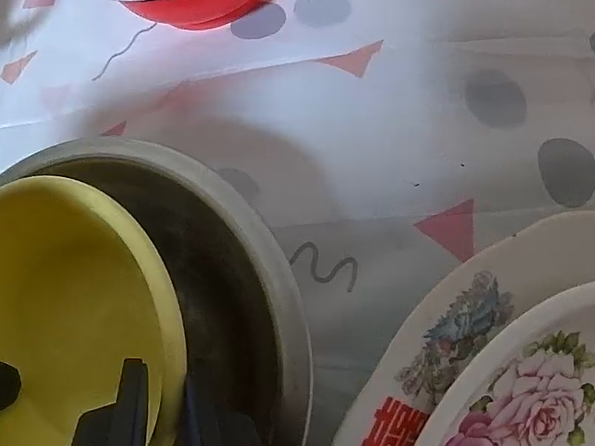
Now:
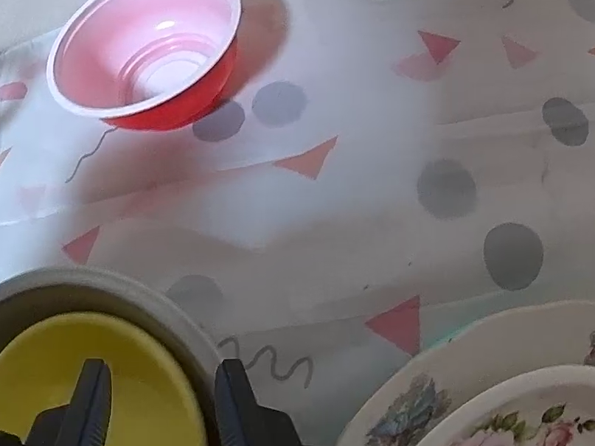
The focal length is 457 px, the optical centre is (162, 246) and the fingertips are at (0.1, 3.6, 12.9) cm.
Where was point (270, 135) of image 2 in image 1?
[313, 35]
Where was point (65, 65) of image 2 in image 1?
out of view
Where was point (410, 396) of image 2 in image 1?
[472, 295]
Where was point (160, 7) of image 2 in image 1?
out of view
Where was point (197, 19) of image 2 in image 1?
out of view
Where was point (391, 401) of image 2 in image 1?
[452, 299]
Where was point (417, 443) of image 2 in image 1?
[476, 355]
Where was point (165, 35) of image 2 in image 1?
out of view
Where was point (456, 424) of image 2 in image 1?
[515, 338]
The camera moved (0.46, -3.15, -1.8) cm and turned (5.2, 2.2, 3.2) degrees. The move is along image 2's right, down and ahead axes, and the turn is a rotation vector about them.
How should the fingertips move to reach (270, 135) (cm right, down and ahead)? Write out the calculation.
In image 1: (313, 35)
Lens distortion: too large to triangulate
Depth: about 22.9 cm
Right of the camera: about 5.6 cm
Down from the camera: about -5.8 cm
From the fingertips = (right, down, depth) - fingertips = (5.6, -5.8, 22.9) - (0.1, 3.6, 12.9) = (5.5, -9.4, 10.0) cm
Between the fingers? no
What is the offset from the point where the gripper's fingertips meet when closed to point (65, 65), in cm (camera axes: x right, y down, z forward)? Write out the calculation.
In image 1: out of view, so can't triangulate
Depth: about 25.1 cm
Right of the camera: about -5.8 cm
Down from the camera: about -10.7 cm
From the fingertips = (right, down, depth) - fingertips = (-5.8, -10.7, 25.1) - (0.1, 3.6, 12.9) = (-5.9, -14.3, 12.2) cm
Between the fingers? no
